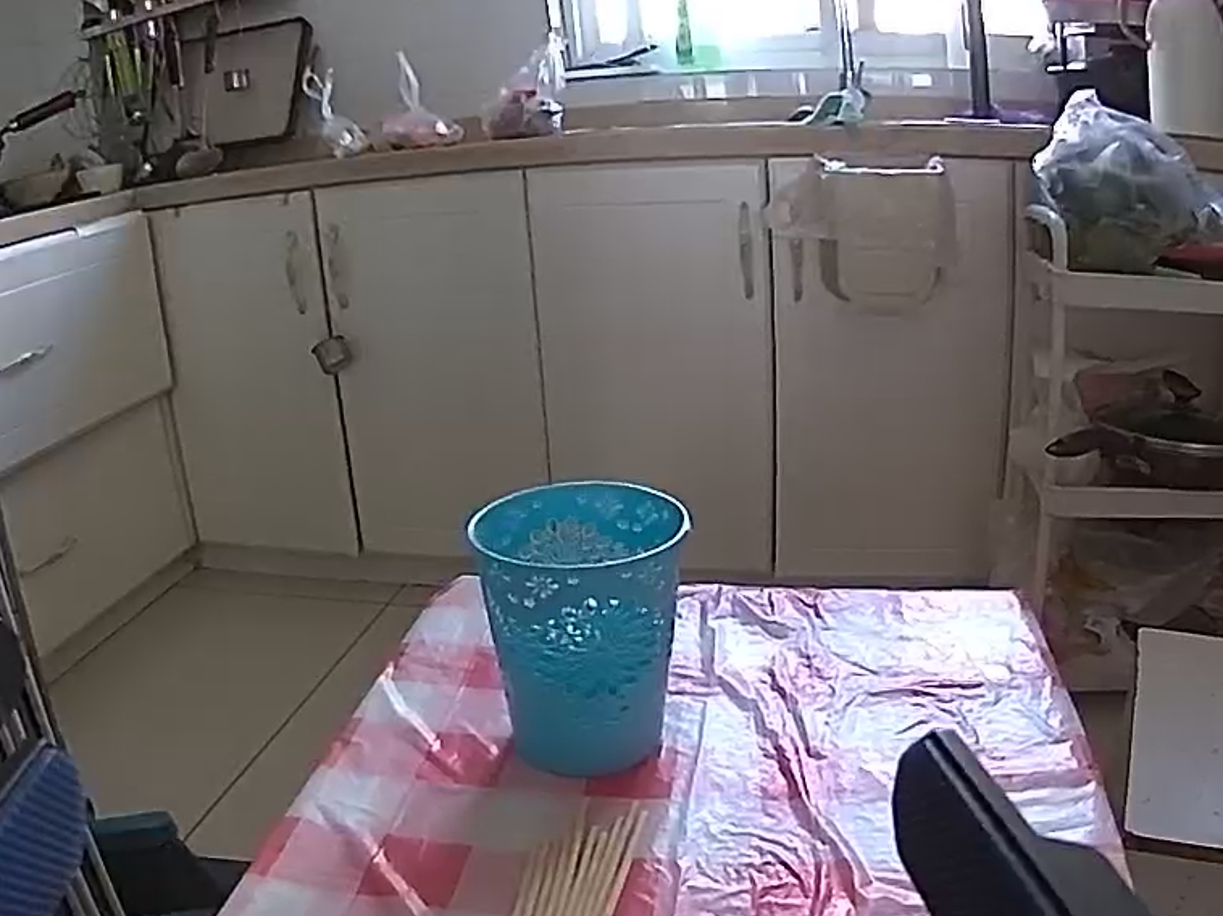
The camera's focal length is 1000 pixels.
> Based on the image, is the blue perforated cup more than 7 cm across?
Yes.
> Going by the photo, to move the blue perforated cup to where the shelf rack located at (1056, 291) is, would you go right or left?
right
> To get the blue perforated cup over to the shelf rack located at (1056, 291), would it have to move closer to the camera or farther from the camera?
farther
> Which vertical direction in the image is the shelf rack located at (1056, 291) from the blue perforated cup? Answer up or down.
up
